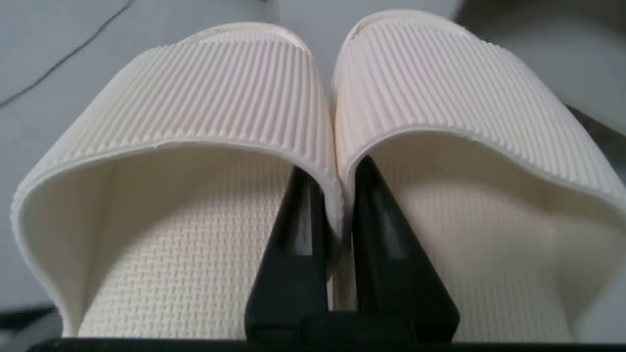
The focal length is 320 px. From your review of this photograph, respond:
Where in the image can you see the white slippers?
(225, 116)

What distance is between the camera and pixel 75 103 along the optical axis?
2.709ft
